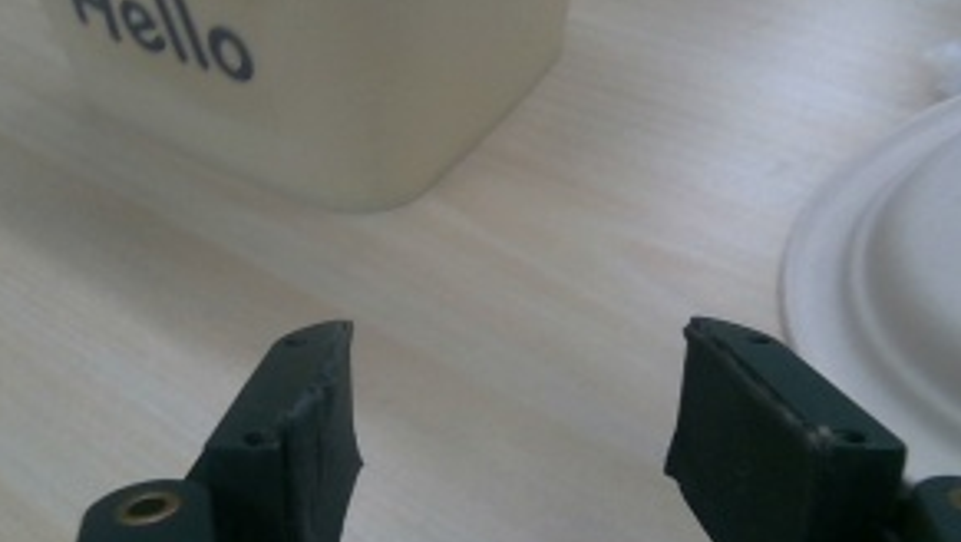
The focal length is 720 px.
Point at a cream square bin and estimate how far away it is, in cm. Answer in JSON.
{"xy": [318, 47], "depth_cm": 16.9}
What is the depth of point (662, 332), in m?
0.187
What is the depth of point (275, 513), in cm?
7.1
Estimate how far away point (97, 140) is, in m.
0.241
